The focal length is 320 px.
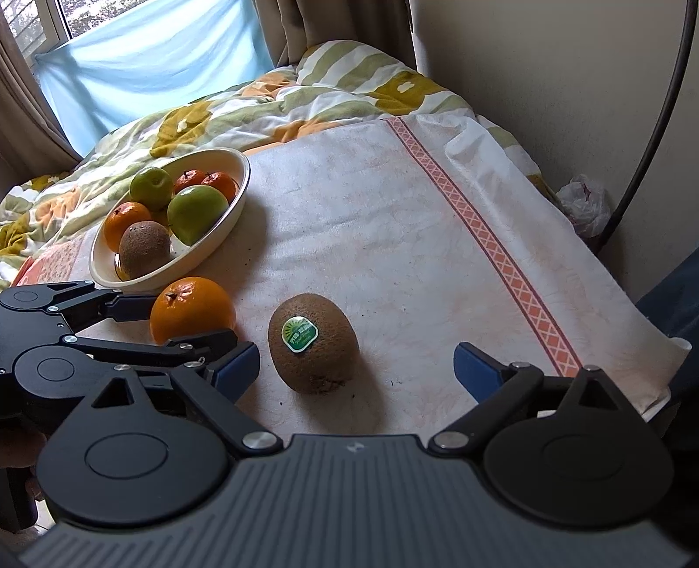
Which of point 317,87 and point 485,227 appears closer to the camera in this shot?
point 485,227

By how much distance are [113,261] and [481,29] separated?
1.067m

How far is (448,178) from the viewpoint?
0.949 ft

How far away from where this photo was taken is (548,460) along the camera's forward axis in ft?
0.146

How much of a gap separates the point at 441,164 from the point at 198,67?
4.806 feet

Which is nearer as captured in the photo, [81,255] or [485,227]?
[485,227]

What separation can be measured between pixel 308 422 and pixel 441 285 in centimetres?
12.6

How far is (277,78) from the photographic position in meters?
1.051

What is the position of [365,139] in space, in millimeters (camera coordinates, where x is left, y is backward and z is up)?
(-13, -353, 148)

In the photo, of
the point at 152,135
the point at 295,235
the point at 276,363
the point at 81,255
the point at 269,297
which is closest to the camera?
the point at 276,363

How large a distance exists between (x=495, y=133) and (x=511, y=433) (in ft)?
2.164

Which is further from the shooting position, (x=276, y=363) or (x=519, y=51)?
(x=519, y=51)

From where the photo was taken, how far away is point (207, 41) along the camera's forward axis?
3.657 ft

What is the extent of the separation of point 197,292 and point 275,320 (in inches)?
2.20

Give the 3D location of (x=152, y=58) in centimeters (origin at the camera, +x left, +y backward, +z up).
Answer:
(93.9, -106.7, 98.1)

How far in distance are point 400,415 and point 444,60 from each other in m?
1.267

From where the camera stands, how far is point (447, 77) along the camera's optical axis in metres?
1.065

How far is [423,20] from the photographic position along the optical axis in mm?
999

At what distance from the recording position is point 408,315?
21.0 cm

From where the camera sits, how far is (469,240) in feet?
0.788

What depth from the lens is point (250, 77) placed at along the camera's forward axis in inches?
51.07

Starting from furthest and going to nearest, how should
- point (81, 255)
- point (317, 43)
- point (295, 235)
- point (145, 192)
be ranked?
1. point (317, 43)
2. point (81, 255)
3. point (145, 192)
4. point (295, 235)

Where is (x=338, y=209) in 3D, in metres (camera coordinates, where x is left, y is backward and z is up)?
(0.013, -0.285, 0.053)
